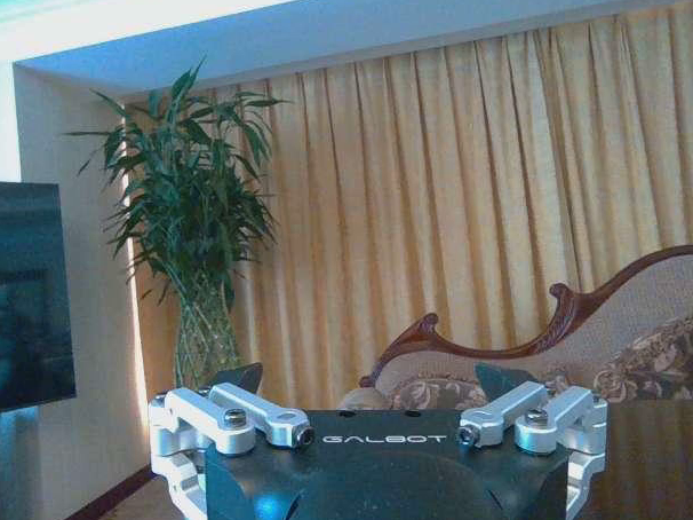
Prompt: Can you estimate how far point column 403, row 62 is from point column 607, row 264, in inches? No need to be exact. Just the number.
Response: 63

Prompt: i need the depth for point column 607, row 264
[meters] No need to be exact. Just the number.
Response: 2.41

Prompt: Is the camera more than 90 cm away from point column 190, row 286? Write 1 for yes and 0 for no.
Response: 1

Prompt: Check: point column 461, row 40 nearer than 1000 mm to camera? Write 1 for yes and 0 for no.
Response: 0

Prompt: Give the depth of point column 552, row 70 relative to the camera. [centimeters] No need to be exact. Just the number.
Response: 247

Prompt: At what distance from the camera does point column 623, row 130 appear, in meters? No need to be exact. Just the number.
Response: 2.40

